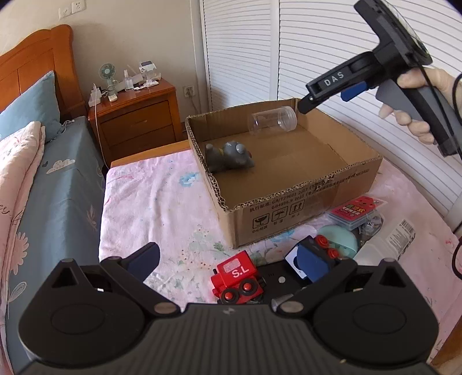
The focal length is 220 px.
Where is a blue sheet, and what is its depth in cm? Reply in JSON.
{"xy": [60, 224], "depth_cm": 41.3}
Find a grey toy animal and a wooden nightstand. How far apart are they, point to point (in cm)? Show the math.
Grey toy animal: pixel (233, 156), depth ≈ 31.5 cm
Wooden nightstand: pixel (143, 119), depth ≈ 101.3 cm
Offset in the image plane ≈ 55.9 cm
Depth offset = 101.3 - 31.5 = 69.8 cm
Total distance = √(offset in the image plane² + depth offset²) = √(55.9² + 69.8²) = 89.4 cm
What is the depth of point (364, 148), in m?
0.288
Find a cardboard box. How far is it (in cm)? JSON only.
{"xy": [308, 170], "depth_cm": 33.4}
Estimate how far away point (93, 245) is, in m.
0.512
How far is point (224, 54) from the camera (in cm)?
105.7
